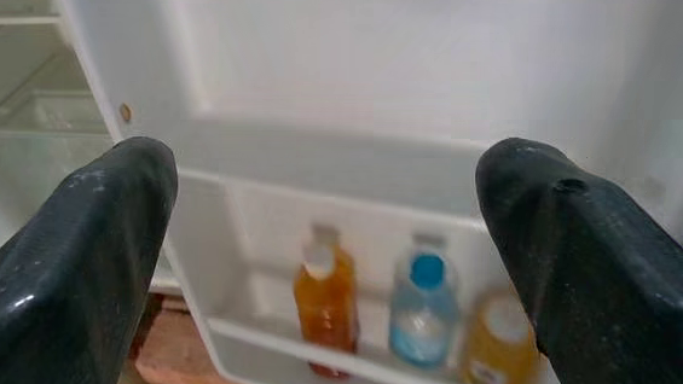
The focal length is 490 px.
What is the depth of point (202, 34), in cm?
36.0
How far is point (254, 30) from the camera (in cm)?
34.6
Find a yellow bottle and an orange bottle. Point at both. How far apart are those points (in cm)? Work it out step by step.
Yellow bottle: pixel (502, 347), depth ≈ 42.5 cm
Orange bottle: pixel (326, 302), depth ≈ 48.5 cm
Offset across the image ≈ 15.0 cm
Depth offset = 48.5 - 42.5 = 6.0 cm
Distance = √(offset across the image² + depth offset²) = √(15.0² + 6.0²) = 16.2 cm
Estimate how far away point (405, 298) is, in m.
0.462
